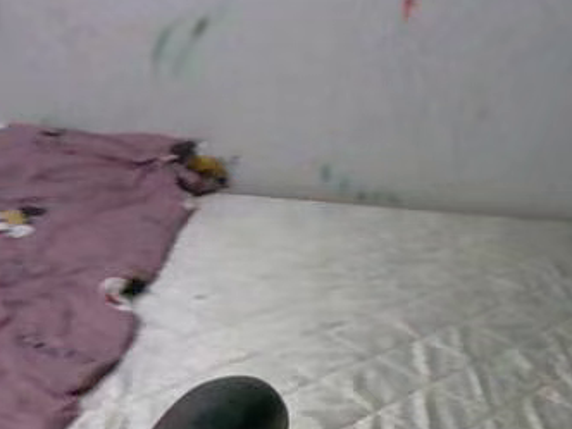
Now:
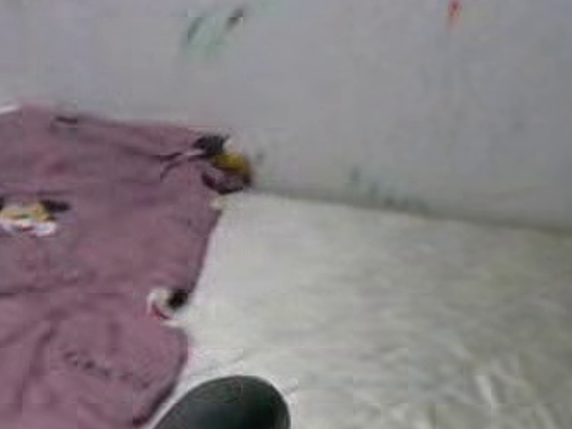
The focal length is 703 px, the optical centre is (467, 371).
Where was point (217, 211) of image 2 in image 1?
[189, 210]
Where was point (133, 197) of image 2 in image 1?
[107, 200]
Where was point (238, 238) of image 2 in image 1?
[204, 234]
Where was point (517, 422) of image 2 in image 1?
[444, 387]
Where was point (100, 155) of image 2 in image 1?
[80, 164]
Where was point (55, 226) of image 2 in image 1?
[30, 228]
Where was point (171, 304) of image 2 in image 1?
[126, 292]
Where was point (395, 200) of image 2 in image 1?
[366, 194]
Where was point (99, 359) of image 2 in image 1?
[49, 340]
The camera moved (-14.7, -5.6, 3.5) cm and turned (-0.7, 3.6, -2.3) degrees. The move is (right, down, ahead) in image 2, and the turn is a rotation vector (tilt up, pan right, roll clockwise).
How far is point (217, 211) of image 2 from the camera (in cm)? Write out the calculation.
Same point in image 1: (189, 210)
Lens distortion: small
With the camera's turn undone = (189, 210) rotated by (0.7, -3.6, 2.3) degrees = (143, 184)
Shift in x = 143 - 217 = -74 px
Pixels from centre = 143 - 467 = -324 px
Depth = (focal length * move right - pixels from centre * move ahead) / shift = (703 * (-14.7) - (-324) * 3.5) / (-74) = (-10334.1 - (-1134)) / (-74) = -9200.1 / (-74) = 124.3 cm
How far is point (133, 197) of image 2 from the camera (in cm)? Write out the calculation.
Same point in image 1: (107, 200)
Lens distortion: small
With the camera's turn undone = (107, 200) rotated by (0.7, -3.6, 2.3) degrees = (56, 169)
Shift in x = 56 - 133 = -77 px
Pixels from centre = 56 - 467 = -411 px
Depth = (focal length * move right - pixels from centre * move ahead) / shift = (703 * (-14.7) - (-411) * 3.5) / (-77) = (-10334.1 - (-1438.5)) / (-77) = -8895.6 / (-77) = 115.5 cm
